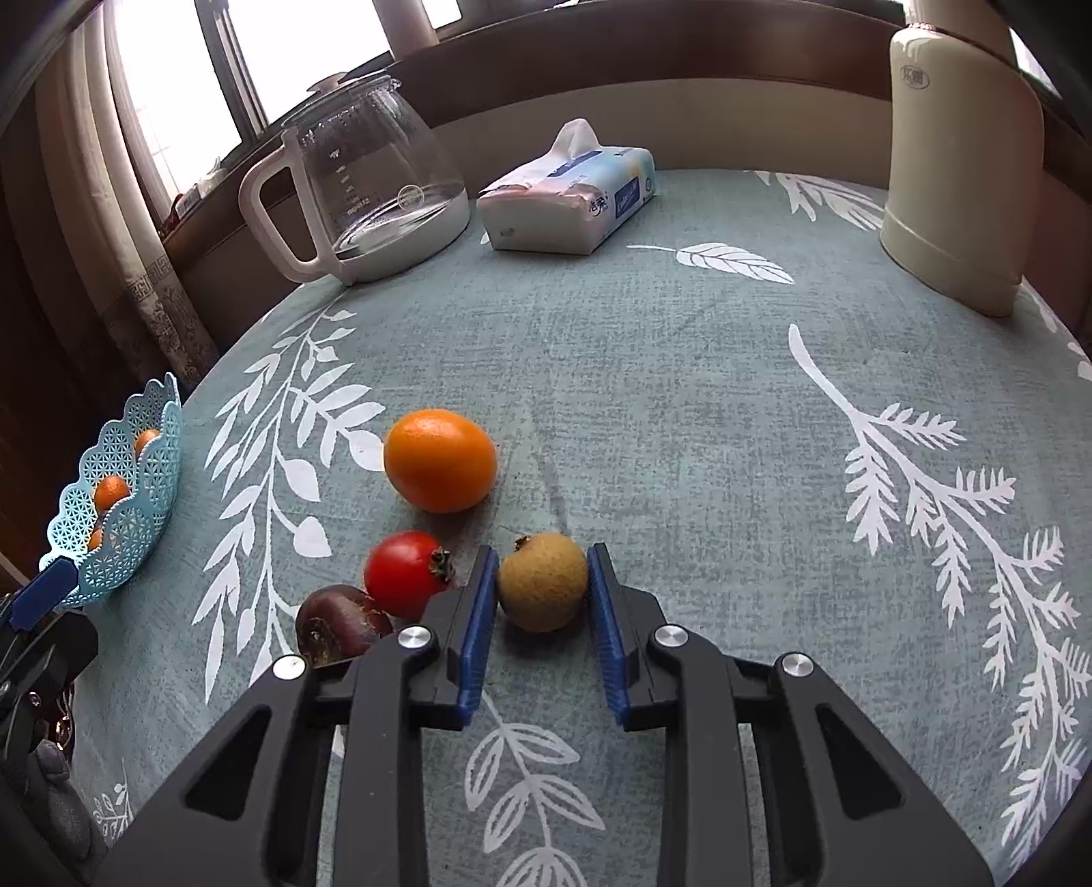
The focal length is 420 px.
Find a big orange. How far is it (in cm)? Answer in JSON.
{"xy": [437, 457], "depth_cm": 13.5}
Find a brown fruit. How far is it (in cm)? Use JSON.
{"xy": [540, 580], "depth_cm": 10.7}
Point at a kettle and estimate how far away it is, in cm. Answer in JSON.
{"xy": [381, 192], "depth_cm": 30.3}
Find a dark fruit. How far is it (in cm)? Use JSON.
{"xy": [339, 623], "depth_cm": 10.3}
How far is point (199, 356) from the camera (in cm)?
70.9
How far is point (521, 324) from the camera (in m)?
0.21
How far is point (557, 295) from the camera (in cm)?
22.3
